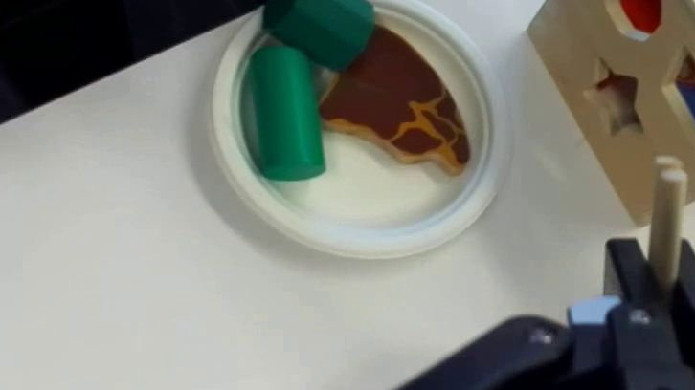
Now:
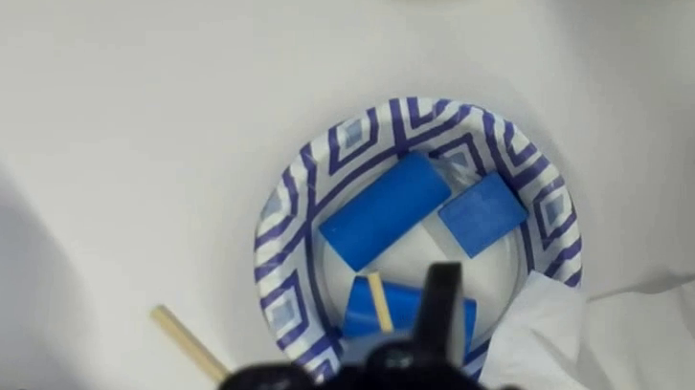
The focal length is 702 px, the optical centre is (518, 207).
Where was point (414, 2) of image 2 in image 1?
[359, 280]
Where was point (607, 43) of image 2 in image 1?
[557, 294]
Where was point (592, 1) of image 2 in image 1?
[536, 253]
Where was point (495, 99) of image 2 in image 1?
hidden
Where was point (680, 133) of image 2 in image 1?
hidden
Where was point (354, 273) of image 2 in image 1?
out of view
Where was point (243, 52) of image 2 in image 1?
[169, 366]
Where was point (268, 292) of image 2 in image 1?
out of view
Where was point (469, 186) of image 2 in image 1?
out of view
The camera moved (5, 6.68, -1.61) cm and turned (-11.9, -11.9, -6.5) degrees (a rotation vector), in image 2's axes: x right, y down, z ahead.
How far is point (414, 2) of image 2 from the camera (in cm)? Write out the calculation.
Match in image 1: (359, 280)
Lens distortion: small
With the camera's turn undone = (359, 280) rotated by (11.9, 11.9, 6.5) degrees = (509, 124)
Disparity in y = 124 − 2 = 122 px
Pixels from centre = 124 − 207 = -83 px
Depth = (focal length × move down − pixels from centre × move ahead) / disparity = (702 × 6.68 − (-83) × (-1.61)) / 122 = (4689.36 − 133.63) / 122 = 4555.73 / 122 = 37.3 cm
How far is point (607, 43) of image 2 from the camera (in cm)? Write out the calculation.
Match in image 1: (557, 294)
Lens distortion: small
With the camera's turn undone = (557, 294) rotated by (11.9, 11.9, 6.5) degrees = (705, 160)
Disparity in y = 160 − 43 = 117 px
Pixels from centre = 160 − 207 = -47 px
Depth = (focal length × move down − pixels from centre × move ahead) / disparity = (702 × 6.68 − (-47) × (-1.61)) / 117 = (4689.36 − 75.67) / 117 = 4613.69 / 117 = 39.4 cm
